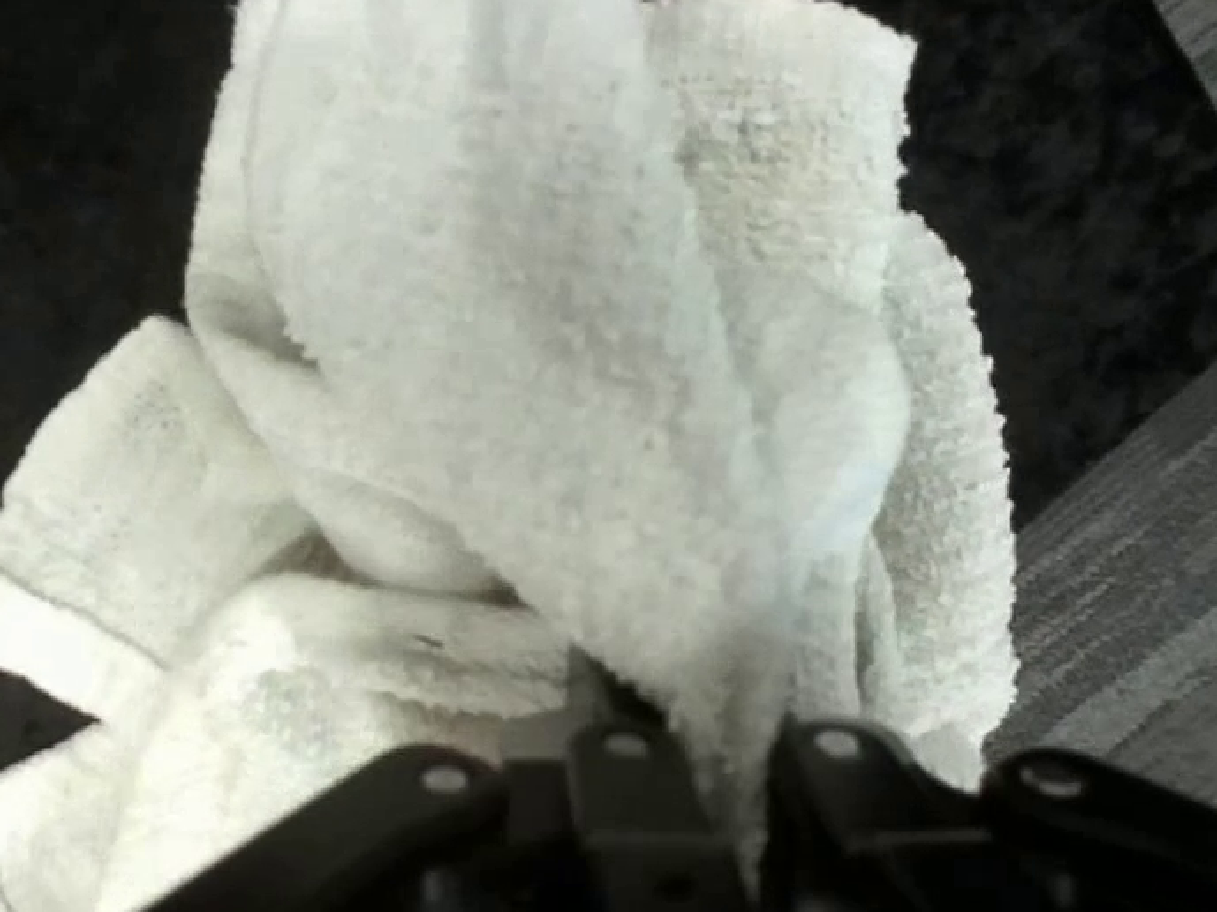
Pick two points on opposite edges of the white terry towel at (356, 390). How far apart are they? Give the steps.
Real span ≈ 15.5 cm
Edges: (26, 463), (954, 260)
Span in pixels = √((954 − 26)² + (463 − 260)²) = 950 px
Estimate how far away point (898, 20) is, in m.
0.23
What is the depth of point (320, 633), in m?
0.18
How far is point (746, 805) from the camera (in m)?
0.14
